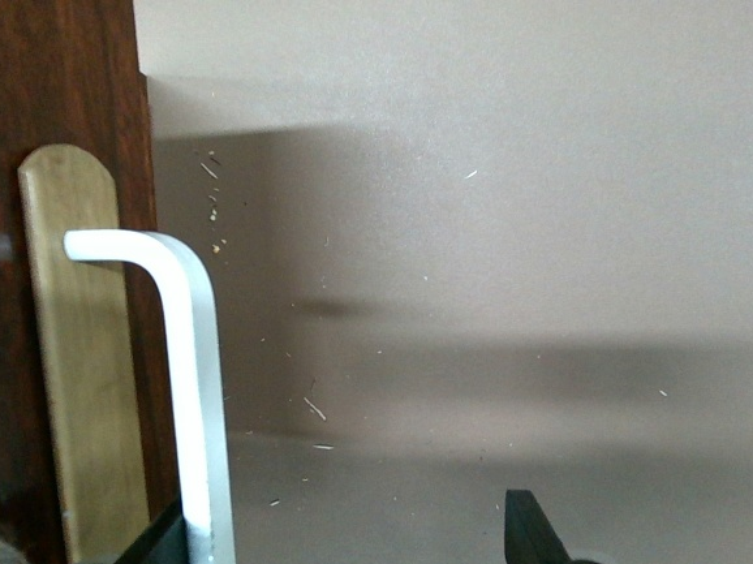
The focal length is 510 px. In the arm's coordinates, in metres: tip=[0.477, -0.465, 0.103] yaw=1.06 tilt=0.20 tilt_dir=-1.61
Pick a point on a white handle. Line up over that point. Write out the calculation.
White handle: pixel (175, 267)
Spot straight below the gripper: (407, 395)
Offset right in the picture: about -0.034 m
Offset up in the picture: about 0.082 m
Picture right, in the arm's axes = (cos(yaw), sin(yaw)) = (cos(1.06), sin(1.06)) = (0.489, 0.872)
Picture up, in the arm's axes = (-sin(yaw), cos(yaw)) = (-0.872, 0.489)
Move = offset right * picture right + offset up * picture up = -0.034 * (0.489, 0.872) + 0.082 * (-0.872, 0.489) = (-0.088, 0.010) m
Goal = tip + move = (0.477, -0.465) + (-0.088, 0.010) = (0.389, -0.455) m
Distance to move = sqrt((-0.088)^2 + 0.010^2) = 0.089 m
Lined up already (within 0.02 m)? 0.089 >= 0.02, so no
